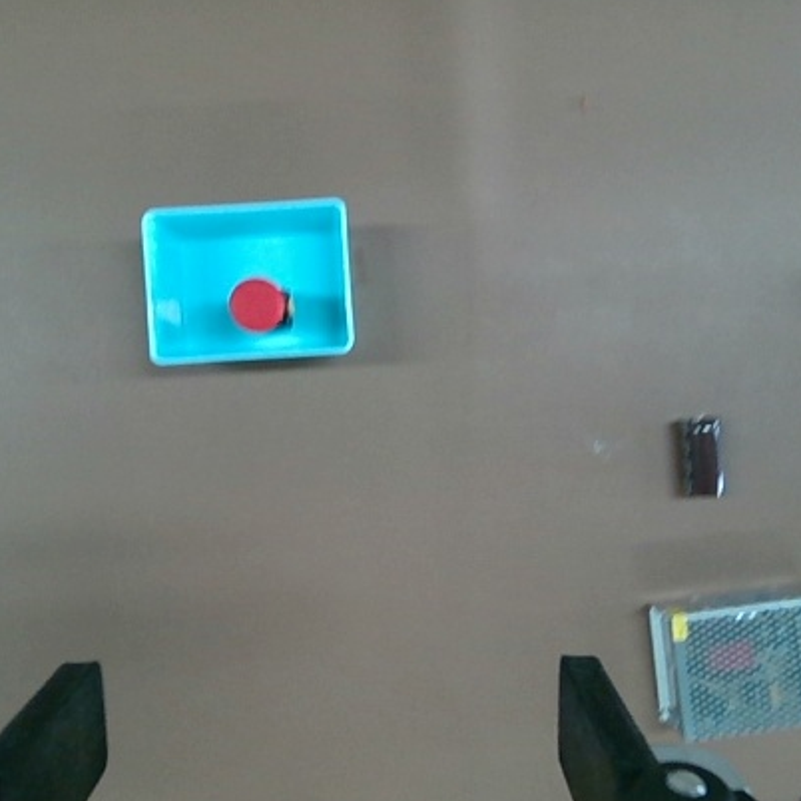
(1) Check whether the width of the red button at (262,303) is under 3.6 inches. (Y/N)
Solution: Y
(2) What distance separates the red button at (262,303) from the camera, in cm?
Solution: 53.4 centimetres from the camera.
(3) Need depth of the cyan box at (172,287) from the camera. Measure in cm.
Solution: It's about 59.0 centimetres away.
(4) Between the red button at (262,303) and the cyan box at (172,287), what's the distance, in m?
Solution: They're about 0.098 metres apart.
